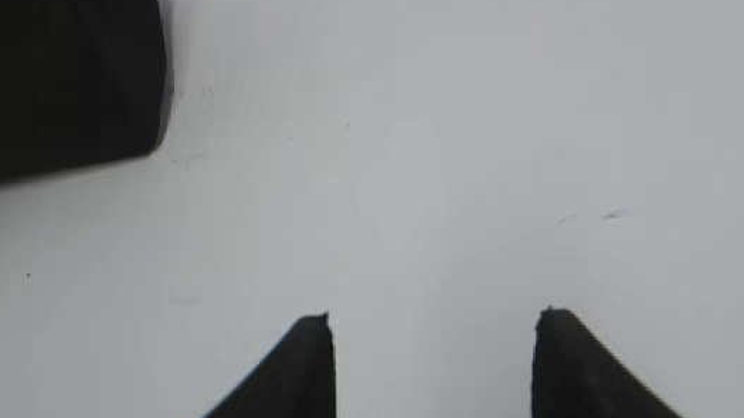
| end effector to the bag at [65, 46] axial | 10.0 inches. |
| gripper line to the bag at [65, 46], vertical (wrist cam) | Up by 0.4 inches. |
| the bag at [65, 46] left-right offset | Left by 7.0 inches. |
